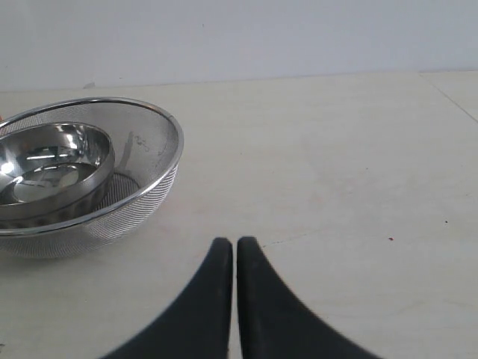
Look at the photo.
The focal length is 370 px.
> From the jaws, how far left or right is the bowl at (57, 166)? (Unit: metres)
Roughly 0.190 metres left.
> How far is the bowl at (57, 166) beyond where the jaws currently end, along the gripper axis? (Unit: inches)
10.7 inches more.
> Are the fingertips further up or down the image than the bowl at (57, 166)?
The fingertips are further down in the image.
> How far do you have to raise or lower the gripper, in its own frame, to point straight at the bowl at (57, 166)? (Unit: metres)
It's 0.069 metres down.
